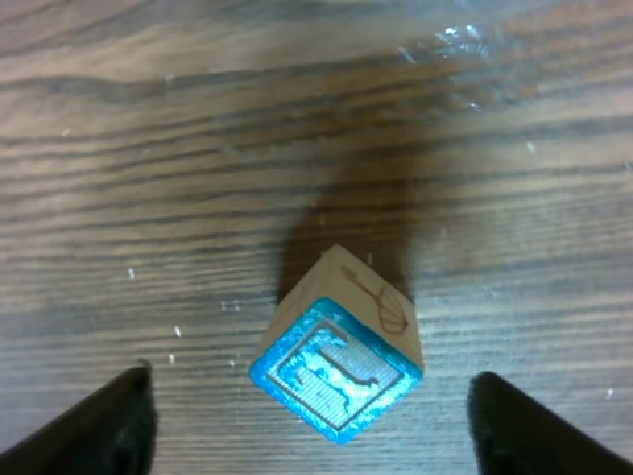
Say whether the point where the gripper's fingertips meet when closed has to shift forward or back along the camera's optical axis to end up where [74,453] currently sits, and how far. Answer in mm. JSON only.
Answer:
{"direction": "back", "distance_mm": 29}

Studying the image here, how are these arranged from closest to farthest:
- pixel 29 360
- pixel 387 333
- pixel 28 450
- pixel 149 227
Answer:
pixel 28 450
pixel 387 333
pixel 149 227
pixel 29 360

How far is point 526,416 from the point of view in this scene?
71 millimetres

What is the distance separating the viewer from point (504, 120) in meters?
0.10

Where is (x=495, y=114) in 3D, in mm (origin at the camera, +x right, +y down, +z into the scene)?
(43, -30, 102)

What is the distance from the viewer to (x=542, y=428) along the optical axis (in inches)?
2.64

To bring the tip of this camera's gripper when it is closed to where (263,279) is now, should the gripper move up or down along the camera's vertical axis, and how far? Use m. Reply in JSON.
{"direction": "up", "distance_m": 0.022}

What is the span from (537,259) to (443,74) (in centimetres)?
5.4

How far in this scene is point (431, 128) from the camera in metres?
0.10

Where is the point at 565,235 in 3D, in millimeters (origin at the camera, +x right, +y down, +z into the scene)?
(64, -1, 109)

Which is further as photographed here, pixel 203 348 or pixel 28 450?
pixel 203 348

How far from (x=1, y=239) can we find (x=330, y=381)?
11.2cm

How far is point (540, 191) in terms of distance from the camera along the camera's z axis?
10.6cm

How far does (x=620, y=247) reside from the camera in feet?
0.35

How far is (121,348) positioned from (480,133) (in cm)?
12.6

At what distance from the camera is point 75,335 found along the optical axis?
0.463 ft

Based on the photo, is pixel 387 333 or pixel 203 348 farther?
pixel 203 348

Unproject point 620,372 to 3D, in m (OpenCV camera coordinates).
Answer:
(0.087, 0.039, 0.120)

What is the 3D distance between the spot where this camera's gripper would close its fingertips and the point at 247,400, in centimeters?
5.5

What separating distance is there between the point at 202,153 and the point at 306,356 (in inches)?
2.36

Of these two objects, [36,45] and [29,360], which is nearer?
[36,45]

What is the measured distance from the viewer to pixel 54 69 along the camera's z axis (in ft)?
0.37

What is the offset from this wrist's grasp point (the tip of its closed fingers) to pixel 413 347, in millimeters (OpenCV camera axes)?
(21, -9, 3)

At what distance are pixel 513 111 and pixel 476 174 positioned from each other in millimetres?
17

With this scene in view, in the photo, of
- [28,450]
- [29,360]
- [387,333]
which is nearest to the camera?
[28,450]

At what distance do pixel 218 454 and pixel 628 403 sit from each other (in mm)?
132

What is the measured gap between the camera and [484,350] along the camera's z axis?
0.12m
